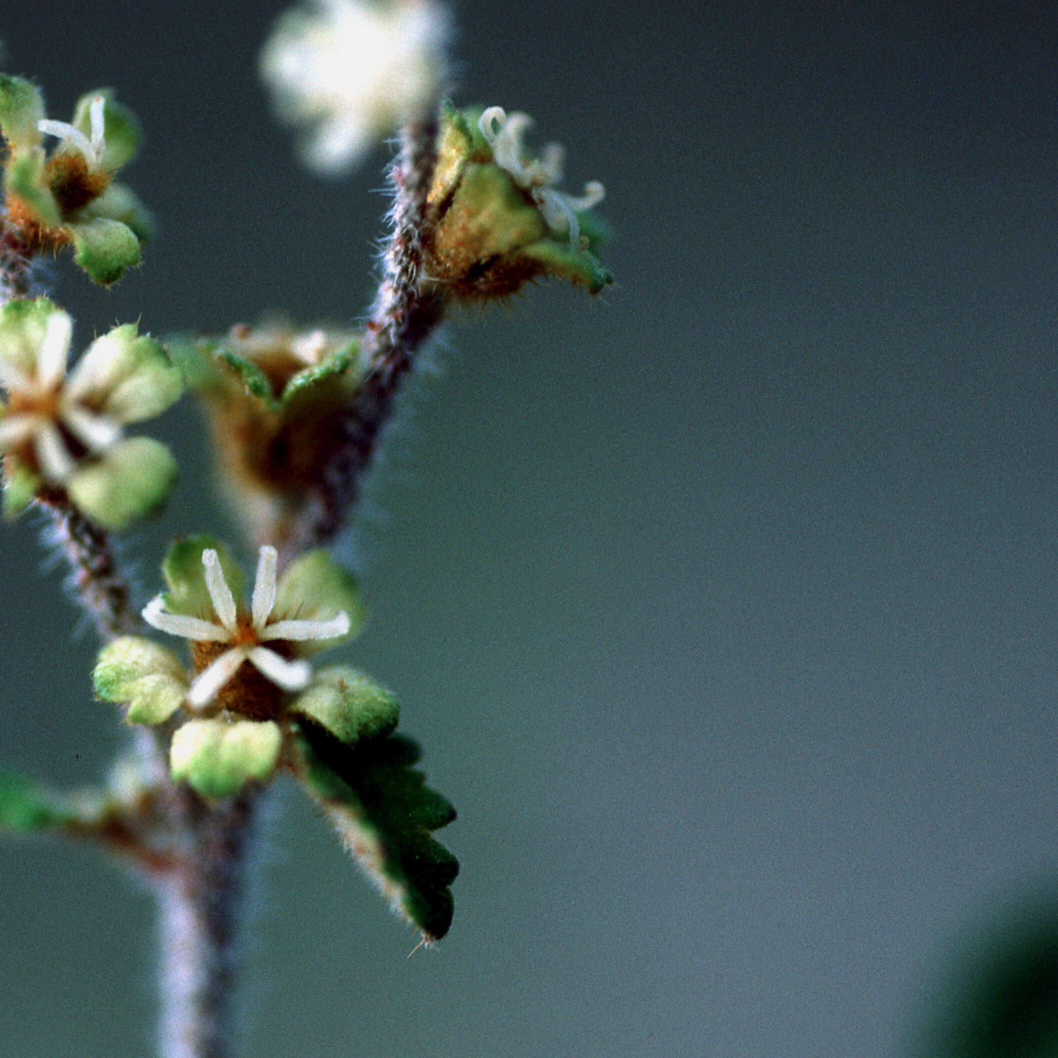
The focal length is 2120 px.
1. how far the star-shaped white flower at (x=245, y=630) from the reddish-brown stem at (x=384, y=343)
Use centimetres.
0.9 cm
